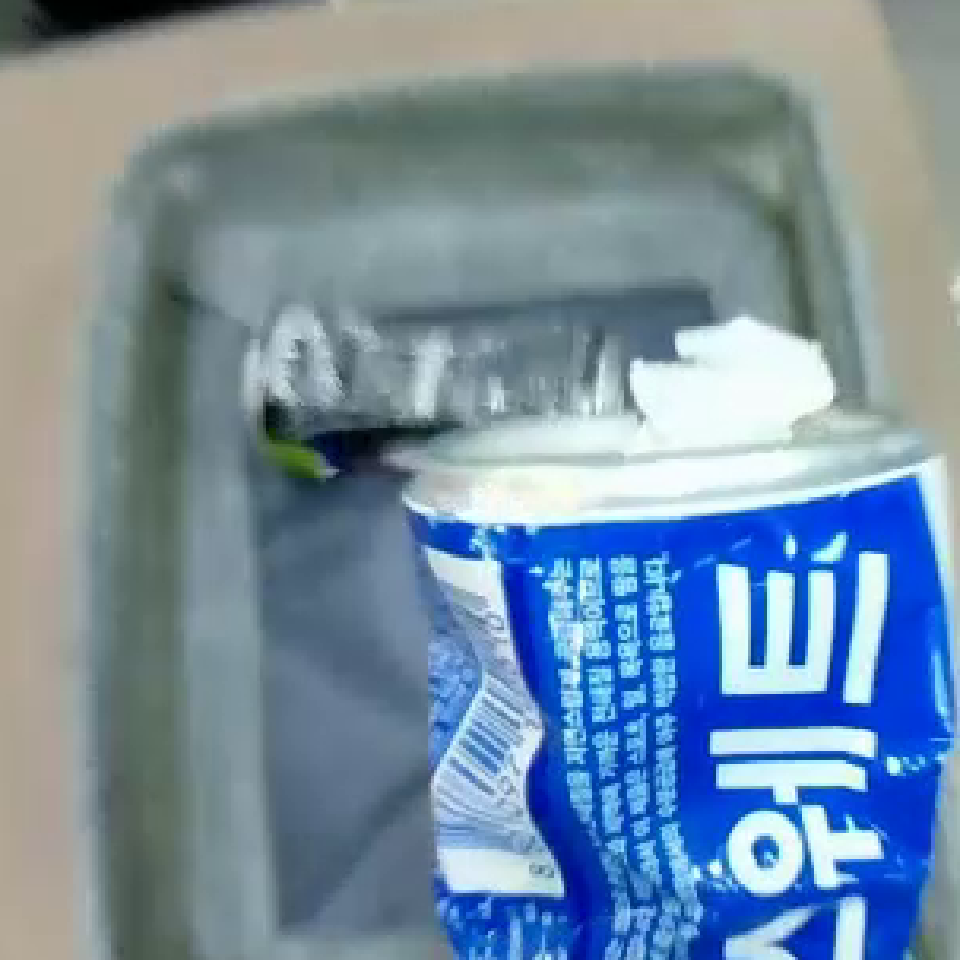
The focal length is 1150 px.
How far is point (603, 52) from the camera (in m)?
0.418
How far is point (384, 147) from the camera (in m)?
0.342
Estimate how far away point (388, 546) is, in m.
0.365
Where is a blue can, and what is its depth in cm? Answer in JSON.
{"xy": [689, 676], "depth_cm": 10.1}
